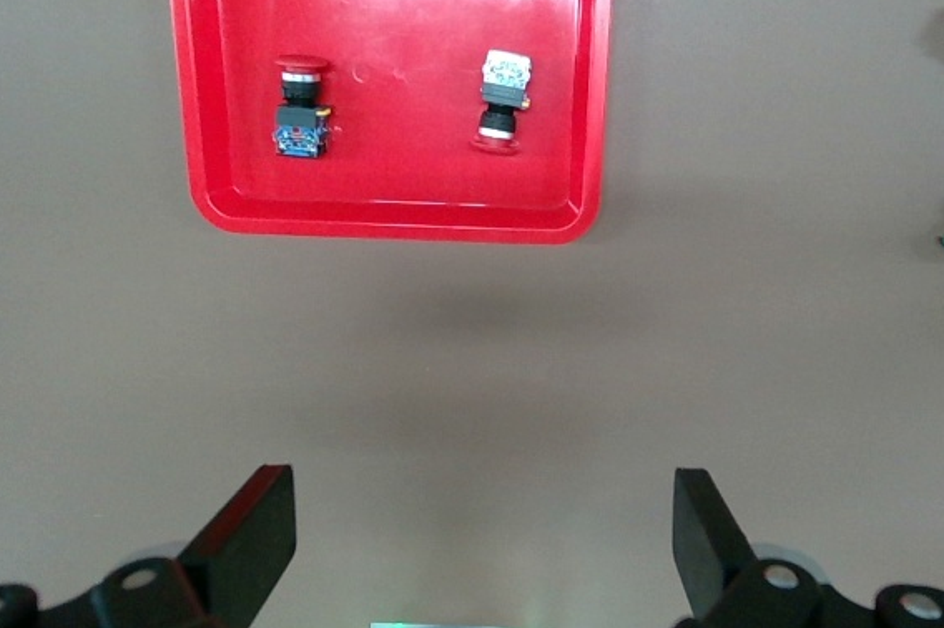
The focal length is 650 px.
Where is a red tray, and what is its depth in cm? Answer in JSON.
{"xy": [391, 165], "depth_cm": 54.4}
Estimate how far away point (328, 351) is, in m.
0.59
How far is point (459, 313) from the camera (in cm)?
57.8
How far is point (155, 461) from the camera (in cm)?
61.8
